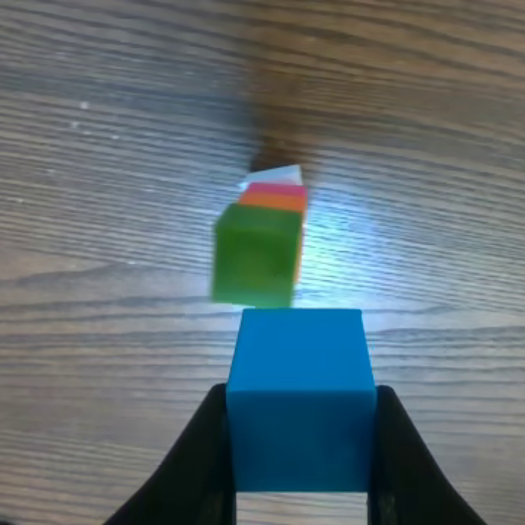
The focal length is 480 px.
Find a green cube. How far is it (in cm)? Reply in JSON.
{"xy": [258, 232], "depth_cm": 15.3}
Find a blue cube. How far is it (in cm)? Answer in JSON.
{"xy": [299, 384], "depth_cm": 8.6}
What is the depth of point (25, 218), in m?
0.246
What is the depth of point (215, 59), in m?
0.219
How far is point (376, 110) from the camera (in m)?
0.224
